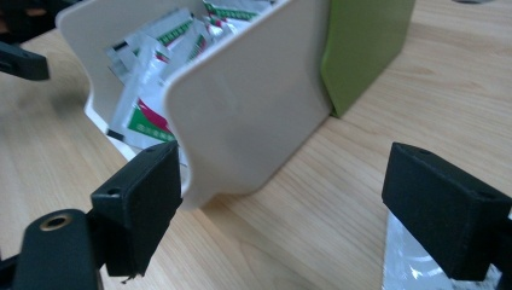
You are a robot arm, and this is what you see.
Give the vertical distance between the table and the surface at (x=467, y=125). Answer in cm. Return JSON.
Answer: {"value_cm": 0.0}
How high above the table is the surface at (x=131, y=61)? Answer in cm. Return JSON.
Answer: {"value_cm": 7.4}
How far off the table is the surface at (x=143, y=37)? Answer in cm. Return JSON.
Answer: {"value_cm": 8.3}
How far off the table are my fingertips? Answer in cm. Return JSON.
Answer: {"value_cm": 7.3}
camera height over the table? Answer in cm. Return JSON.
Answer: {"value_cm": 16.3}
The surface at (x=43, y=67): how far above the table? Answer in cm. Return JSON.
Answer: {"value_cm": 7.7}
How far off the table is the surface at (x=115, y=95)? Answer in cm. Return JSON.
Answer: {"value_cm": 5.4}
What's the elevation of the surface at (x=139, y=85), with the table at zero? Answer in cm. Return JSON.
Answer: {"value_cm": 7.1}
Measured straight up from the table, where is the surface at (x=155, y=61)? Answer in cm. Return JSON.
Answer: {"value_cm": 7.5}
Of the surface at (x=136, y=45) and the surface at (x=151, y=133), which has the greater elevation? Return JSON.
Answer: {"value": "surface at (x=136, y=45)"}
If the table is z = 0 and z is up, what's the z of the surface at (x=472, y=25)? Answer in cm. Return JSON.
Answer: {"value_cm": 0.0}
